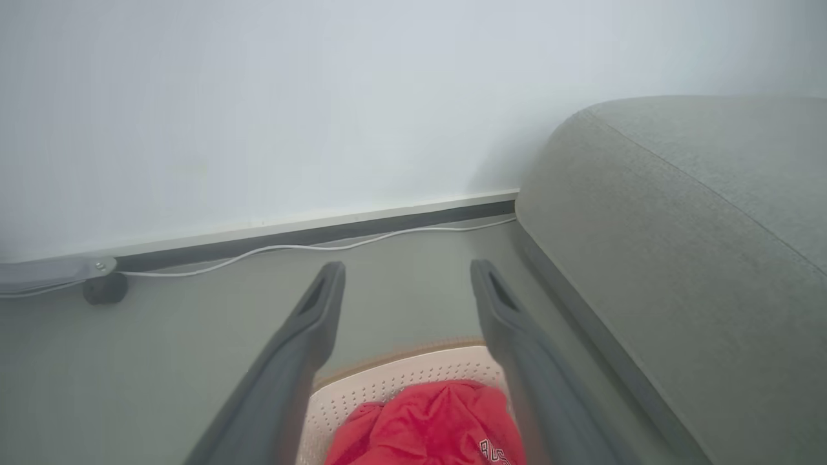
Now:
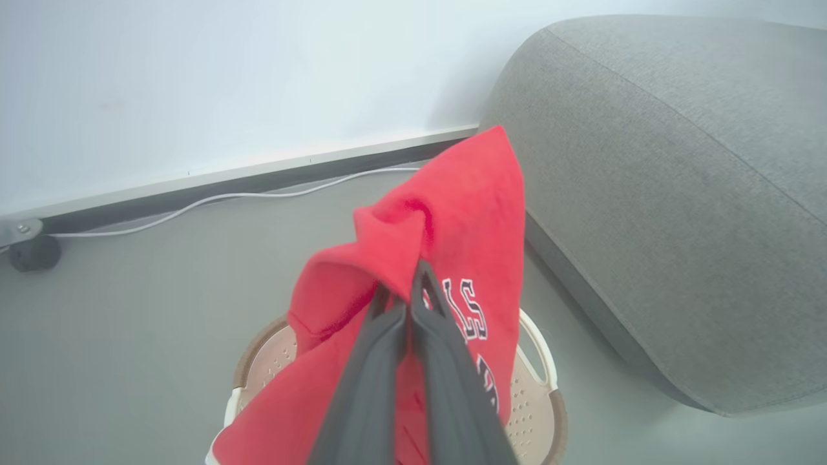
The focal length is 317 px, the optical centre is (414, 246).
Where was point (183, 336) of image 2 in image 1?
[226, 380]
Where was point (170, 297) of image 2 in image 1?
[218, 340]
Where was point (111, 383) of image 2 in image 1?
[155, 420]
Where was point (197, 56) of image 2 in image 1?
[271, 128]
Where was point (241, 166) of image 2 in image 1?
[296, 221]
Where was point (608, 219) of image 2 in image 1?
[653, 297]
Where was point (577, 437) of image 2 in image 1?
out of view
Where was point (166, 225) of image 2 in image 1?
[222, 270]
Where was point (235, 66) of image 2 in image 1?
[302, 137]
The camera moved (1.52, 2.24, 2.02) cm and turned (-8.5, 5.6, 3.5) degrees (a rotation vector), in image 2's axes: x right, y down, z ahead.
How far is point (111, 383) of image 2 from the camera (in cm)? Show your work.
Match in image 1: (155, 420)
Lens distortion: too large to triangulate
Estimated depth: about 41.3 cm
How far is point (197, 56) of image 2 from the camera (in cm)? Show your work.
Match in image 1: (271, 128)
Lens distortion: too large to triangulate
Estimated depth: about 43.3 cm
